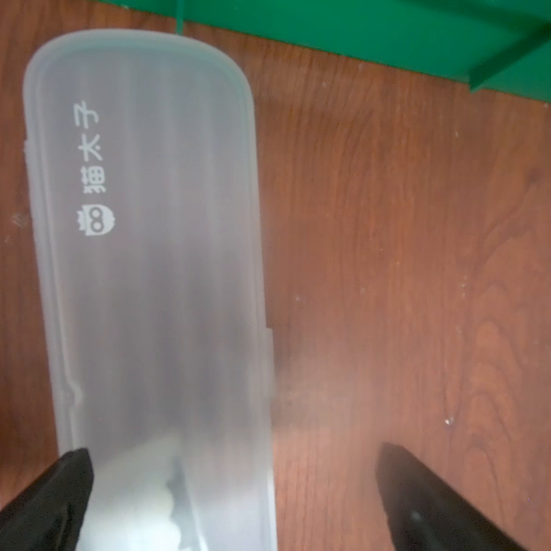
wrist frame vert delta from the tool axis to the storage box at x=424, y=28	11.4 centimeters up
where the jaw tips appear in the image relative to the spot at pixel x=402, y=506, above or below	Above
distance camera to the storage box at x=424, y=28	10.8 centimeters
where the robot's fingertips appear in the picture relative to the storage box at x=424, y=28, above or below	Below
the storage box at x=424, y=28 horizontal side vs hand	Right
